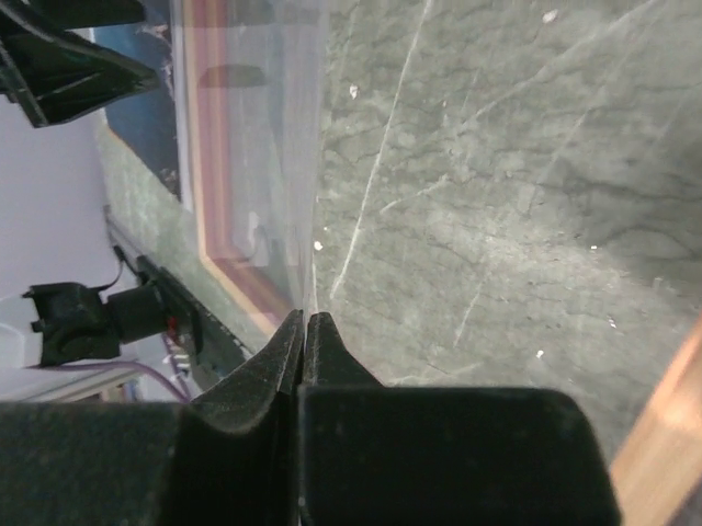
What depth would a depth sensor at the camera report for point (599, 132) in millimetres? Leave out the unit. 145
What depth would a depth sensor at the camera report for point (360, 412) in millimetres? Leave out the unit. 33
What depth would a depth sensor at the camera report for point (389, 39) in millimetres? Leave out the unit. 199
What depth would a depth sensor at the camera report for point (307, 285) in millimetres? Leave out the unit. 307
